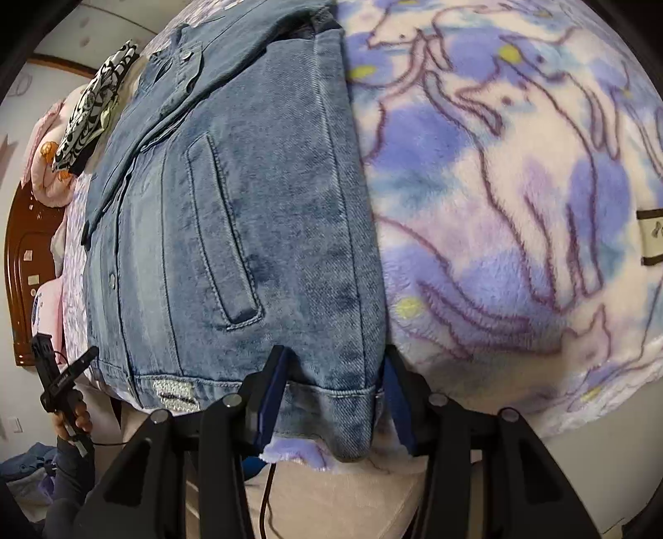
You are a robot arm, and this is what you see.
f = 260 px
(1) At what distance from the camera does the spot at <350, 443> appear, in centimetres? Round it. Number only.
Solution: 10
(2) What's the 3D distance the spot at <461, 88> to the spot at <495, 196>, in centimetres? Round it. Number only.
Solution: 5
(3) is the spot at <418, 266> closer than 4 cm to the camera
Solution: no
